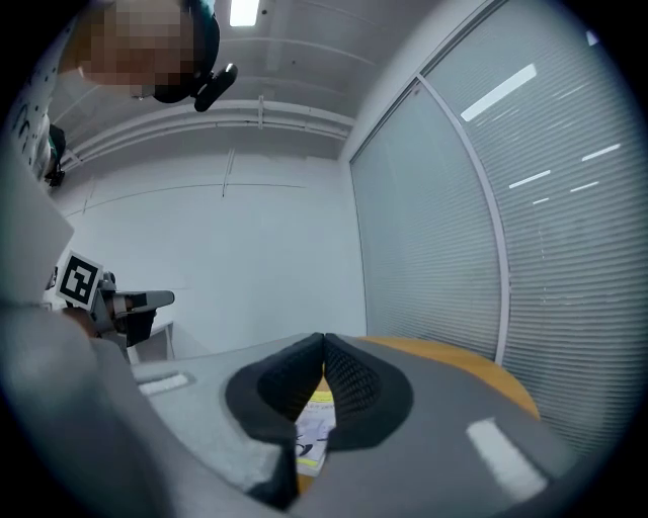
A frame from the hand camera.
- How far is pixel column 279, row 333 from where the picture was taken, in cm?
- Depth: 138.2 centimetres.
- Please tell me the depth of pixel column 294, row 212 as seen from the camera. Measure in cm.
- Estimated at 161.9 centimetres.
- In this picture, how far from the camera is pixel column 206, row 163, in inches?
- It's about 53.8 inches away.
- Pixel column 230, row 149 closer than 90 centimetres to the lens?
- no
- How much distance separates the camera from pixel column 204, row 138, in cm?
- 137.9 centimetres.
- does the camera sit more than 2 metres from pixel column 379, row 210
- no
